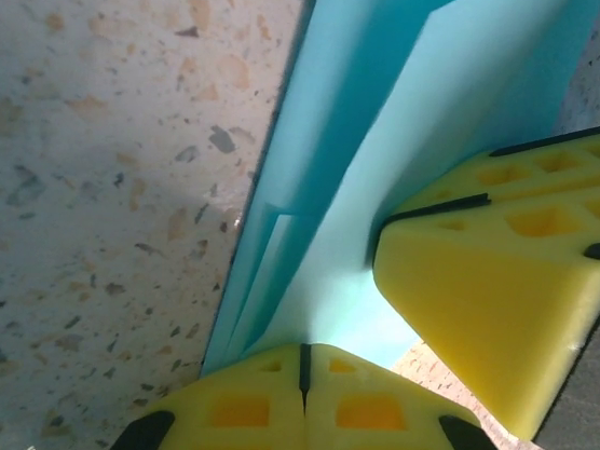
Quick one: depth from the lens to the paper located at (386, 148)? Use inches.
The camera is 3.2 in from the paper located at (386, 148).
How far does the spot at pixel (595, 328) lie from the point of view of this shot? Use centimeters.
Maybe 6.1 cm.
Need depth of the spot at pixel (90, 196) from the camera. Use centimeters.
It's about 5.7 cm away.
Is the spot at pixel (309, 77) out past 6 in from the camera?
no
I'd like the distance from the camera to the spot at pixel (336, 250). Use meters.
Roughly 0.084 m from the viewpoint.
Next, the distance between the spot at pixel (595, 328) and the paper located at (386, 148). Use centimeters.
I get 4.5 cm.
